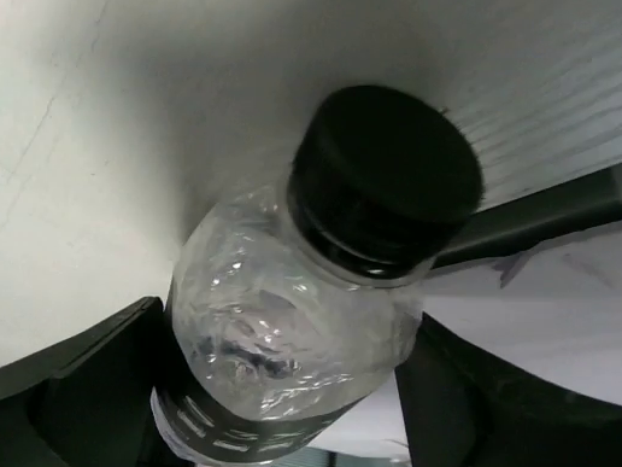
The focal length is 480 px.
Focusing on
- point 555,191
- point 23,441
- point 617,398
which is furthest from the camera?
point 617,398

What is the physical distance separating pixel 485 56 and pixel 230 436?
4.03 inches

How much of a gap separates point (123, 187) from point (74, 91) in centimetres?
3.7

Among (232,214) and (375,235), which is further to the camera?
(232,214)

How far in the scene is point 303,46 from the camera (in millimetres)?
84

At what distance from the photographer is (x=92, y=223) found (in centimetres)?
15.3

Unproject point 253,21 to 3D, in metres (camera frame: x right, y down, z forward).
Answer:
(-0.010, -0.035, 0.080)

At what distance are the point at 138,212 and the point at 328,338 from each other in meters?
0.078

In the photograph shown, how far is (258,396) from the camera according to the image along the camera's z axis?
0.351 ft

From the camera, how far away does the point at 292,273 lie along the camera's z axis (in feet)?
0.316

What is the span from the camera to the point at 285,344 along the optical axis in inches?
3.94

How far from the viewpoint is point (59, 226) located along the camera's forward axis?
0.158m

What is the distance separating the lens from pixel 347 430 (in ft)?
1.865

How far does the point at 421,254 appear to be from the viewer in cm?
8.6

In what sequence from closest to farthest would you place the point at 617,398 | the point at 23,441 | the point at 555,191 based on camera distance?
the point at 23,441, the point at 555,191, the point at 617,398

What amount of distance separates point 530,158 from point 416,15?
0.045 metres

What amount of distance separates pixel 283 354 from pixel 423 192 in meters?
0.047

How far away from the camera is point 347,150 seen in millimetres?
80

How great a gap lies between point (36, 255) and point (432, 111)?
0.540 ft

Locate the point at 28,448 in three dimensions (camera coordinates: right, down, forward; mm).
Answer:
(-45, 34, 71)

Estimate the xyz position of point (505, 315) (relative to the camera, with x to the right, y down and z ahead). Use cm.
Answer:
(7.1, 3.0, 17.4)

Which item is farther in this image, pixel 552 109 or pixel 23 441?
pixel 552 109

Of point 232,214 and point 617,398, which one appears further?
point 617,398
